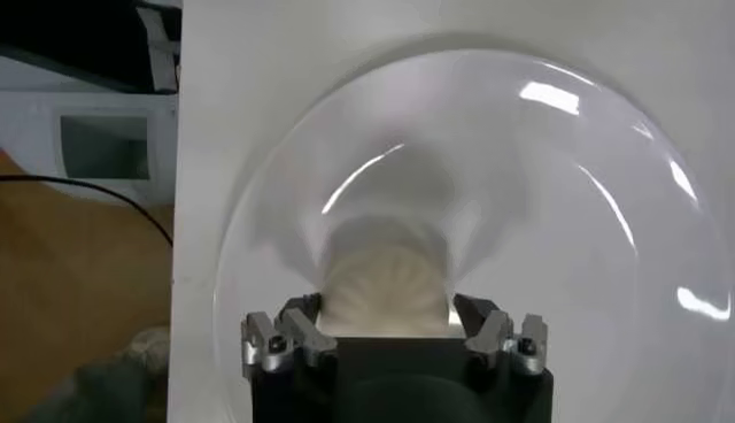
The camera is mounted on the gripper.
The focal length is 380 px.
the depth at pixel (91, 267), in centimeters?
about 97.7 cm
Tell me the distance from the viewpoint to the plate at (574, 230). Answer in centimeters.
about 25.0 cm
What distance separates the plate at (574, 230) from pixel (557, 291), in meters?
about 0.042 m
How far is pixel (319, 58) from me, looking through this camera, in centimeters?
about 24.9 cm
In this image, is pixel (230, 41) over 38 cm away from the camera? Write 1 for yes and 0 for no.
0
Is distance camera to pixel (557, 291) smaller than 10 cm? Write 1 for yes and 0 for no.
0
